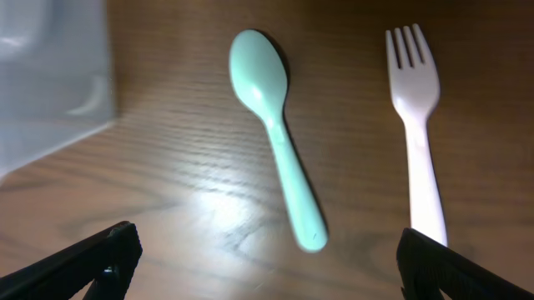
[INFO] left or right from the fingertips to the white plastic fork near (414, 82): Right.
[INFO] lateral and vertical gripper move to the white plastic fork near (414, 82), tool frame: Right 8.7 centimeters, then up 4.1 centimeters.
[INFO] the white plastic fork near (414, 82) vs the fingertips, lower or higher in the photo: Higher.
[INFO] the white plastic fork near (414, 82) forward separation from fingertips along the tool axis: 8.8 centimeters.
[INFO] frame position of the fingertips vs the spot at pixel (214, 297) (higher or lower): Higher.
